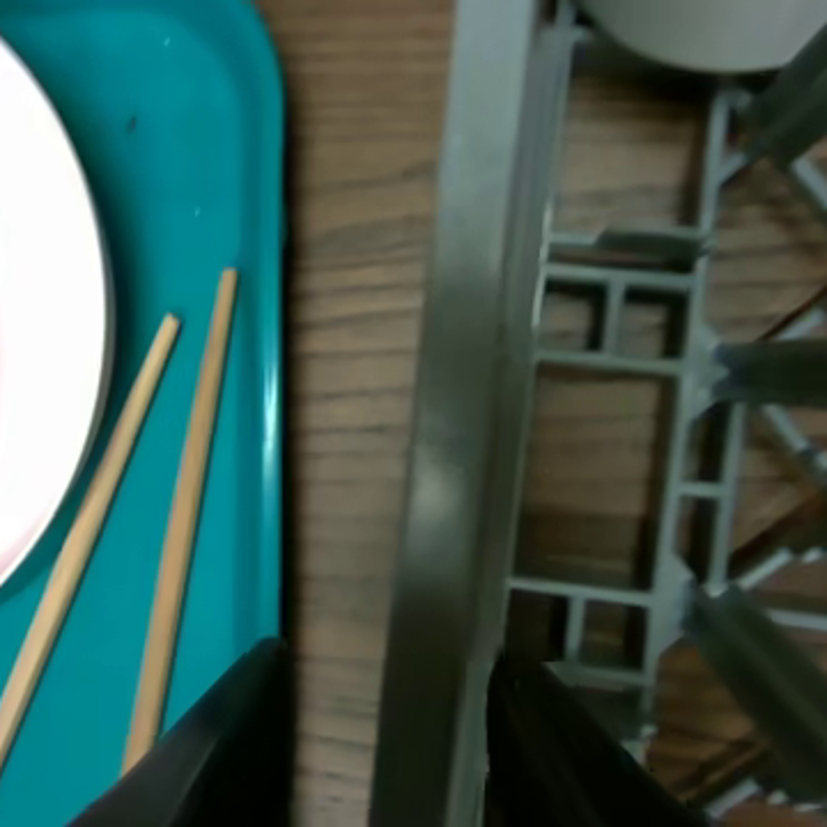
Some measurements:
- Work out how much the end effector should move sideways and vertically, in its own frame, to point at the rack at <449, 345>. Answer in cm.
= right: 0.7, then up: 4.2
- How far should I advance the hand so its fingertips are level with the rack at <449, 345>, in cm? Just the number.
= 1.0
